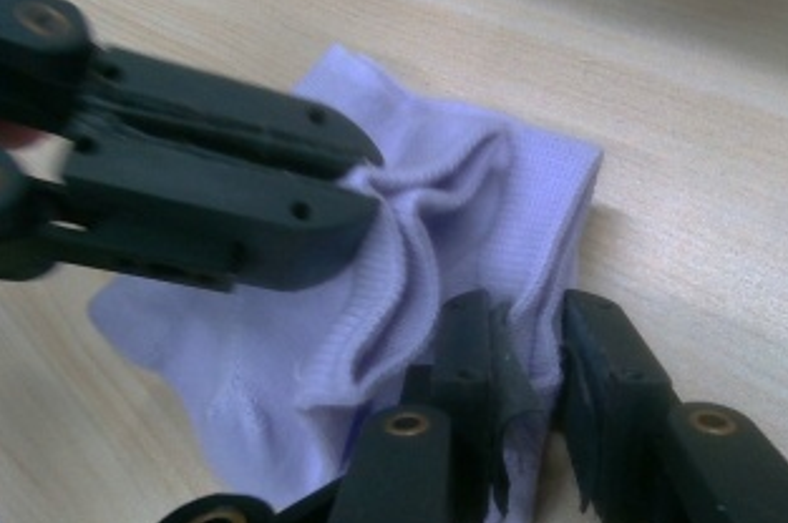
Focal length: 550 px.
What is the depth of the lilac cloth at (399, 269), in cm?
10.5
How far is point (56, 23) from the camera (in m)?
0.08
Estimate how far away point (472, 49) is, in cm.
14.1
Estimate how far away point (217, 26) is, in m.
0.18
